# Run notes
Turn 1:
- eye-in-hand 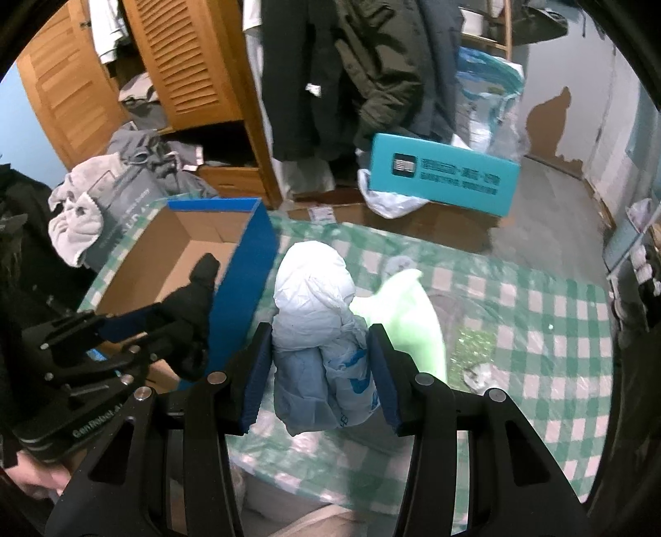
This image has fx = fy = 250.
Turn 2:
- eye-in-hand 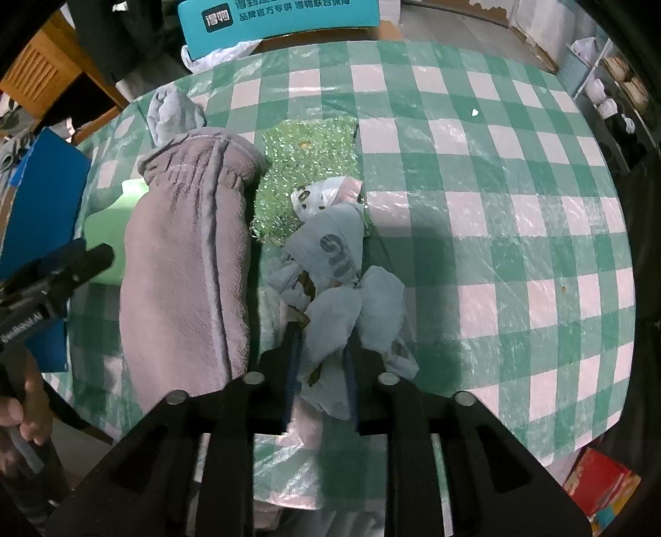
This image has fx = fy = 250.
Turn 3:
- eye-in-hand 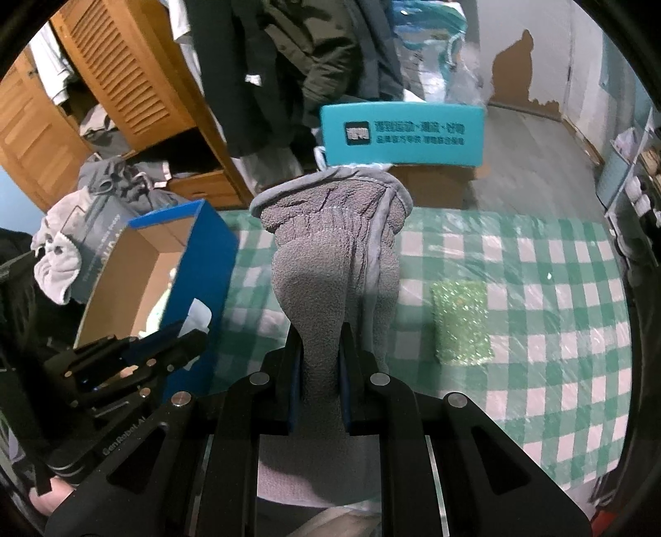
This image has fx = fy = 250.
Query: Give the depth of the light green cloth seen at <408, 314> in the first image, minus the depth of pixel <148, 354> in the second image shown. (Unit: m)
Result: 0.162 meters.
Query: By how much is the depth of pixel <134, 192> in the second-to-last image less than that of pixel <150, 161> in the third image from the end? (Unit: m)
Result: 0.598 meters.
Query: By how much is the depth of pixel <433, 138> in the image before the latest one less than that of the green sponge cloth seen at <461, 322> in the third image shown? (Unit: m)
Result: 0.100 meters.
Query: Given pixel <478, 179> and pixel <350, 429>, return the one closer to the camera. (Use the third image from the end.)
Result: Pixel <350, 429>.
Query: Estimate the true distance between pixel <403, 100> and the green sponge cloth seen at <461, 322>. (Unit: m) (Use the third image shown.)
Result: Approx. 0.428 meters.
